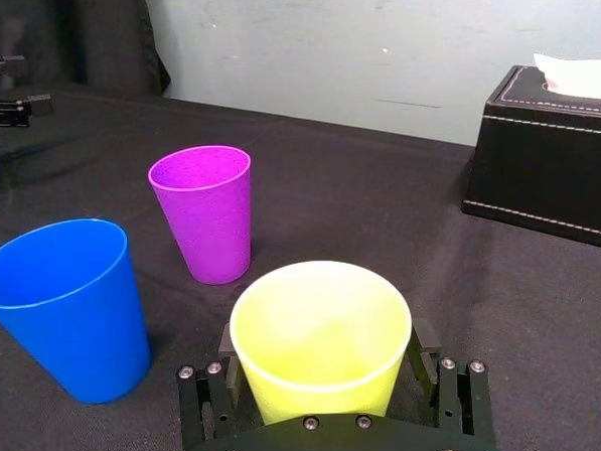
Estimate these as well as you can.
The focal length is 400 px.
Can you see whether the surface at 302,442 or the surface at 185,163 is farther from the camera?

the surface at 185,163

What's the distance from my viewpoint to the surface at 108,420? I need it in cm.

19.7 cm

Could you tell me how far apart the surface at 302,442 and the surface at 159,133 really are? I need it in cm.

49.4 cm

